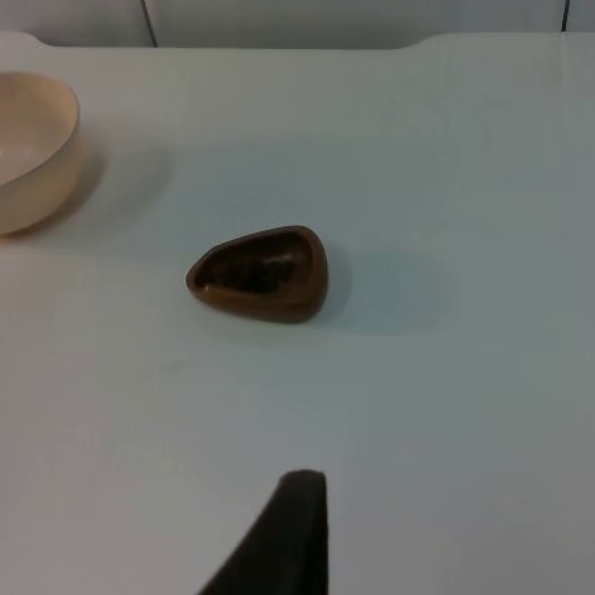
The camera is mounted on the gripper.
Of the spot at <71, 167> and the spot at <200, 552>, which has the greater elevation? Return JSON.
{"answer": "spot at <71, 167>"}
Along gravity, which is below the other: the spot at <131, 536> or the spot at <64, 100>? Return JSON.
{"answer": "spot at <131, 536>"}
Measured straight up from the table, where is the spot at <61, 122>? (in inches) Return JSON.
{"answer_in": 1.8}
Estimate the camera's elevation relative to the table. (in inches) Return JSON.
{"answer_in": 15.3}
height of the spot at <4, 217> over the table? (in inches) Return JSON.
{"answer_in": 1.6}
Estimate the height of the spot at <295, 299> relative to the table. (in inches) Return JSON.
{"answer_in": 1.0}
